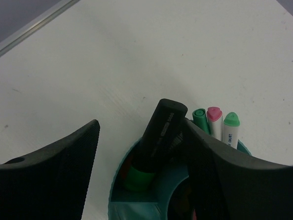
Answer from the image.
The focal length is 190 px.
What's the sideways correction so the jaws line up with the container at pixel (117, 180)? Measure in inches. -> 0.8 inches to the left.
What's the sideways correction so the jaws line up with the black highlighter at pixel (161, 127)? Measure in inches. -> 0.8 inches to the right.
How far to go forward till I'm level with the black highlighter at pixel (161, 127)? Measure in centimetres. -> 1.2 centimetres.
